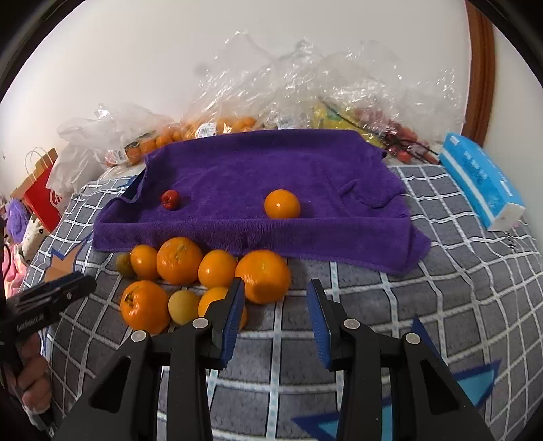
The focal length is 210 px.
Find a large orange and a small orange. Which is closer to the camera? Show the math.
Large orange: at (264, 273), depth ≈ 14.2 cm
Small orange: at (281, 204), depth ≈ 18.6 cm
Compare the depths: 14.2 < 18.6
Closer to the camera: large orange
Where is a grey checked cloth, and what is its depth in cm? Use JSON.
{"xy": [264, 388], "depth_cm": 10.6}
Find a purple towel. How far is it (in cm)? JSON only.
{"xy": [353, 218], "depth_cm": 15.7}
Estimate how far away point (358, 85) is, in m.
0.26
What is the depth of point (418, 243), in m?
0.17
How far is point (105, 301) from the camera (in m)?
0.15
